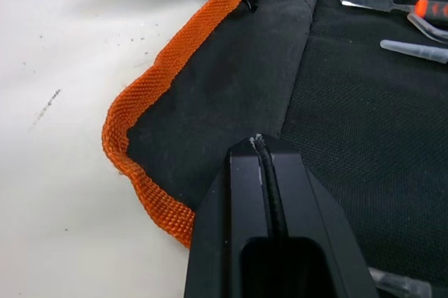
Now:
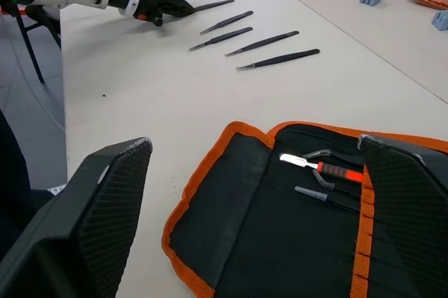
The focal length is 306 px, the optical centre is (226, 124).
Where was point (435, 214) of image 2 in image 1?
on the gripper
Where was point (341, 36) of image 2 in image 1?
out of view
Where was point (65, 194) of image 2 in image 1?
on the gripper
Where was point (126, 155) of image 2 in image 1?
on the gripper
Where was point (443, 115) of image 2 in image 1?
out of view
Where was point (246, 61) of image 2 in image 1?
out of view
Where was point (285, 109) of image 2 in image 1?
out of view
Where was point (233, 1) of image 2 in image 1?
out of view
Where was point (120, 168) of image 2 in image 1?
on the gripper
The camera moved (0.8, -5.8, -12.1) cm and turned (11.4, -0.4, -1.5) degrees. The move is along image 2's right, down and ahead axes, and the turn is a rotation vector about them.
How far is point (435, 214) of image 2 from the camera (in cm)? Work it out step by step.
Same point in image 1: it moves with the camera, so can't triangulate
Depth ≈ 6.6 cm
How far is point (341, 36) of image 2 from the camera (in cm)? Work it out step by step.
Same point in image 1: out of view, so can't triangulate
Depth ≈ 43.4 cm
